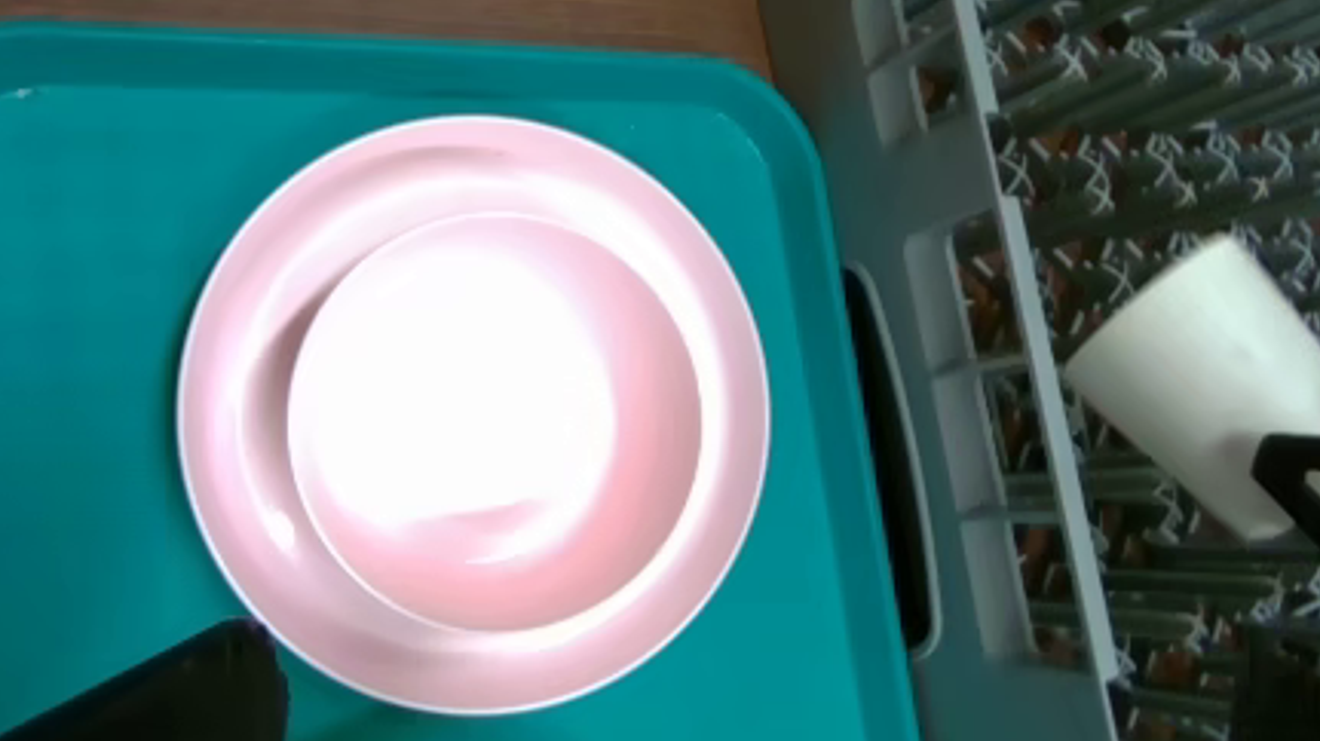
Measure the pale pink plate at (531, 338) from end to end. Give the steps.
Physical size ≈ 18.1 cm
Edges: (473, 117), (473, 711)
Size in pixels = 711 - 117 = 594 px
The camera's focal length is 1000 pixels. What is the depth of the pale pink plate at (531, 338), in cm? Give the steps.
Distance from the camera = focal length * physical size / size in pixels = 1000 * 18.1 / 594 = 30.5 cm
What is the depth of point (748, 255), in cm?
39.1
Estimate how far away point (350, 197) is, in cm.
30.1
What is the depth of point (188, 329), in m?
0.269
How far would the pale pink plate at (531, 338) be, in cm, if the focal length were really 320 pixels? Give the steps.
Distance from the camera = focal length * physical size / size in pixels = 320 * 18.1 / 594 = 9.8 cm
